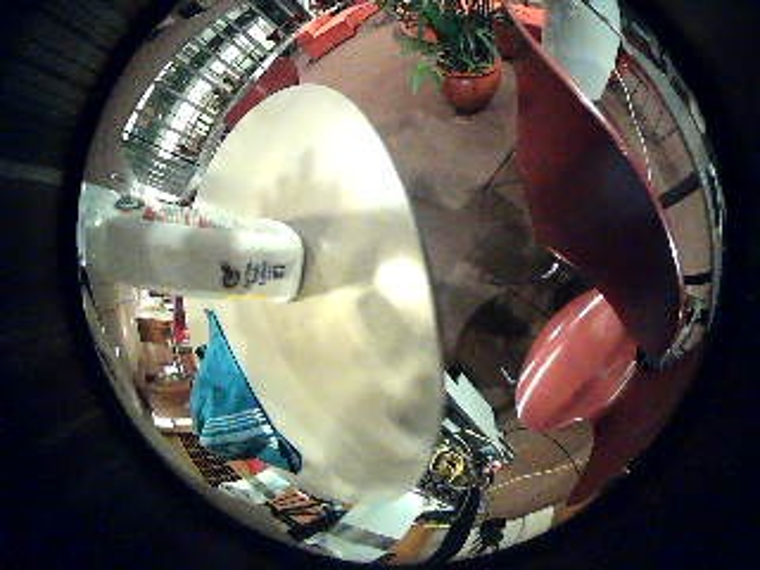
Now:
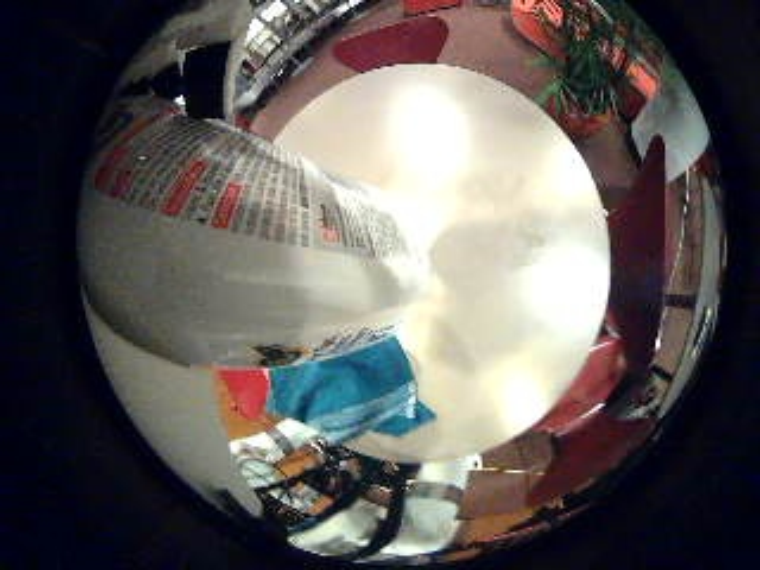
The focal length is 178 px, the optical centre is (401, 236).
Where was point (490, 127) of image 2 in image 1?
[266, 132]
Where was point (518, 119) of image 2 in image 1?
[287, 108]
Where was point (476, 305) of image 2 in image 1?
[253, 314]
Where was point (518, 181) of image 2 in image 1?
[272, 165]
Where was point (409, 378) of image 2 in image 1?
[250, 405]
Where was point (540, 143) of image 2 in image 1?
[296, 114]
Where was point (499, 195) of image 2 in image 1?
[258, 189]
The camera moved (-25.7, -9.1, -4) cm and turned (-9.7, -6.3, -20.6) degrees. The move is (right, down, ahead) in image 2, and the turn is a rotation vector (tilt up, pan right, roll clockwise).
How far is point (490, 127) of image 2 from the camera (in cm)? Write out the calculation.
Match in image 1: (266, 132)
Lens distortion: too large to triangulate
Estimated depth ≈ 23.8 cm
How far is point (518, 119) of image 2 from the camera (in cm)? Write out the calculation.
Match in image 1: (287, 108)
Lens distortion: too large to triangulate
Estimated depth ≈ 22.0 cm
